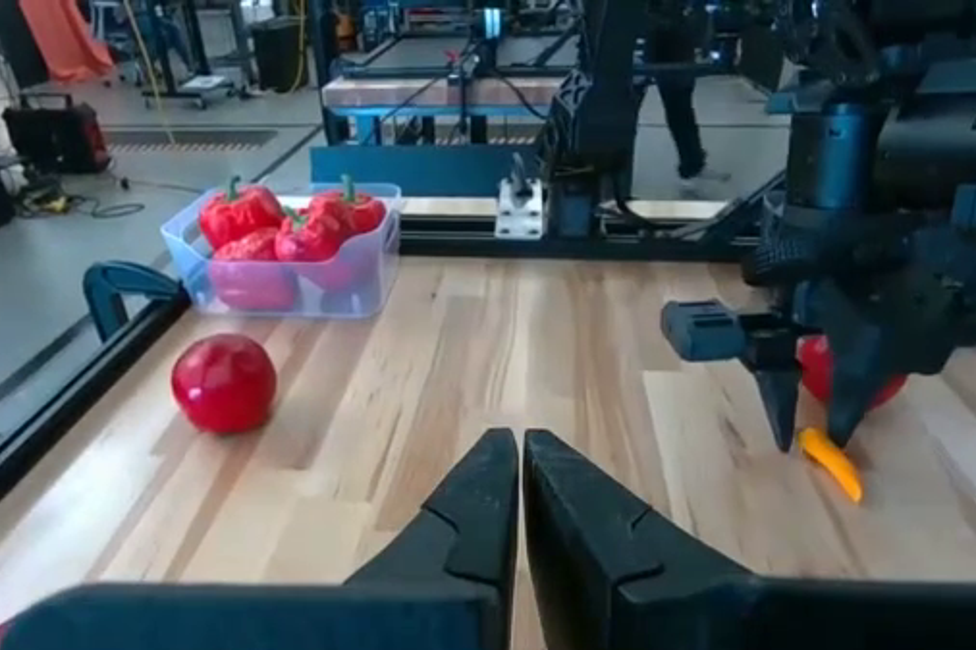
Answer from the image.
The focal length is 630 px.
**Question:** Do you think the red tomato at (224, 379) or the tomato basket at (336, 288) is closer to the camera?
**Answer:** The red tomato

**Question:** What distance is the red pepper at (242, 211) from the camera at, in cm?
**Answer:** Roughly 57.5 cm

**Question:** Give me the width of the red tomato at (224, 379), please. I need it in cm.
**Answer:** Roughly 6.4 cm

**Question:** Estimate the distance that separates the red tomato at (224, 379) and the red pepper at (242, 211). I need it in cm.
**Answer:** Roughly 23.2 cm

